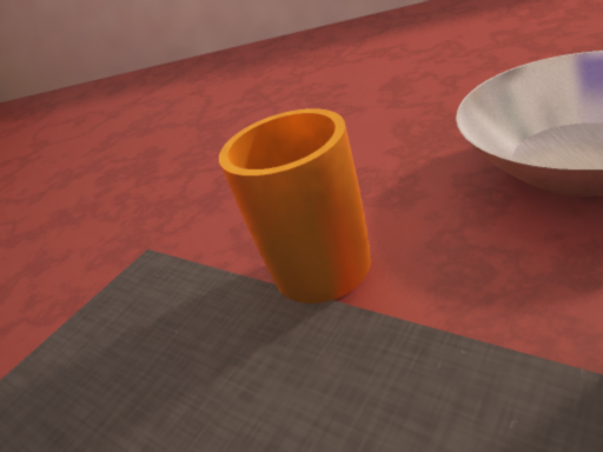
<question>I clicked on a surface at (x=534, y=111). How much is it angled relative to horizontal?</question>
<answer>~46 degrees</answer>
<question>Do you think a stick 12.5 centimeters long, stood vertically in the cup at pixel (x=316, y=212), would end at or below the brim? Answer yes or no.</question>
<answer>No</answer>
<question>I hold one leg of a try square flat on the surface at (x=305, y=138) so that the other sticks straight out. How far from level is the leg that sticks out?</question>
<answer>~0 degrees</answer>
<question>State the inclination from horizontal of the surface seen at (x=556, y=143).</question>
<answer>~0 degrees</answer>
